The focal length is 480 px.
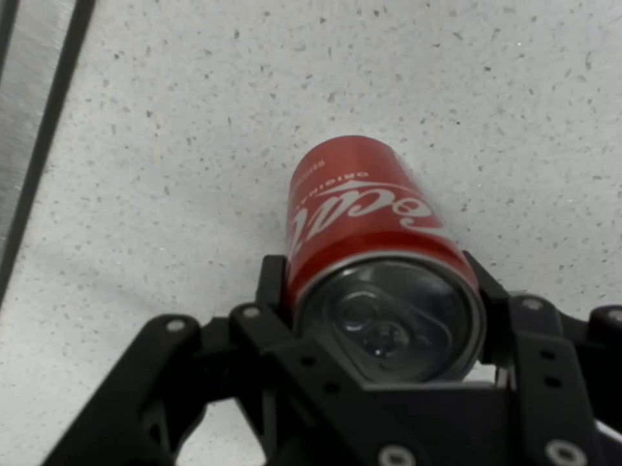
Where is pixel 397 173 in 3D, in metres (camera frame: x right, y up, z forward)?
(0.031, 0.022, 0.176)

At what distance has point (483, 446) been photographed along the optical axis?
0.085 m

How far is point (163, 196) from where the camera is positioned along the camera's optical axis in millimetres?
222

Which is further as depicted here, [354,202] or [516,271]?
[516,271]

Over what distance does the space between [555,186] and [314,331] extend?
14.7cm

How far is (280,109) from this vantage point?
0.206 metres

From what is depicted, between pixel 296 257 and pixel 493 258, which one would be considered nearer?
pixel 296 257

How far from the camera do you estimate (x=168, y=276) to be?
239mm

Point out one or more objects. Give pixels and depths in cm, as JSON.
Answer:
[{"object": "can", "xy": [358, 207], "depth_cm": 14.6}]

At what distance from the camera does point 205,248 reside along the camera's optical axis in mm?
233

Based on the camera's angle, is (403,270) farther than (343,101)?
No

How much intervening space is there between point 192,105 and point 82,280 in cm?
11.1

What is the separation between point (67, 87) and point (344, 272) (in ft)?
0.505

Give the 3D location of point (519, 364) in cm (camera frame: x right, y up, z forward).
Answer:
(4.2, -2.6, 9.9)

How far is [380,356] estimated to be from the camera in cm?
13.8

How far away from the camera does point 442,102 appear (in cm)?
20.8

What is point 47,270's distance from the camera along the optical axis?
0.783 ft

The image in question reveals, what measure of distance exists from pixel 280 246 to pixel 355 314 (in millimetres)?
103
